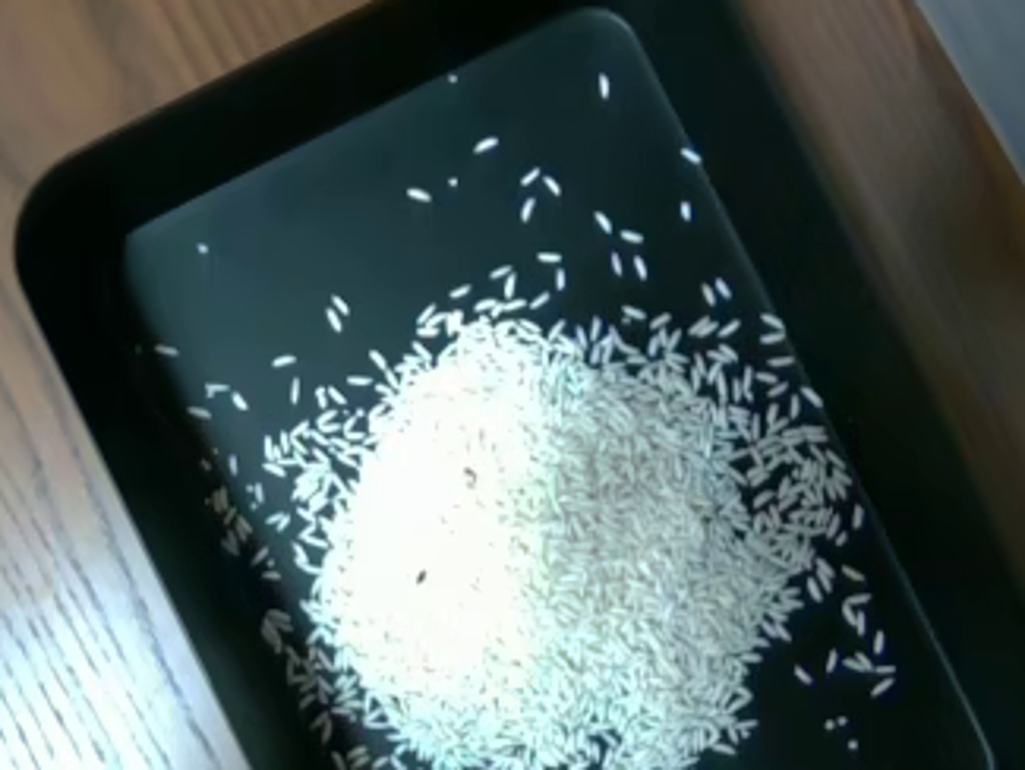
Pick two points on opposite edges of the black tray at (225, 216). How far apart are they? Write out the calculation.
Actual size ≈ 19.9 cm
Edges: (228, 709), (912, 370)
Size in pixels = √((912 - 228)² + (709 - 370)²) = 763 px
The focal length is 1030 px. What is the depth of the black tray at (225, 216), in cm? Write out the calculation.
Depth = focal length × actual size / size in pixels = 1030 × 19.9 / 763 = 26.9 cm
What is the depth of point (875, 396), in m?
0.266
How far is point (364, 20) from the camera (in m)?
0.256
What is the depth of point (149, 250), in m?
0.289
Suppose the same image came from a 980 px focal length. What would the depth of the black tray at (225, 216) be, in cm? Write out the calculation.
Depth = focal length × actual size / size in pixels = 980 × 19.9 / 763 = 25.6 cm
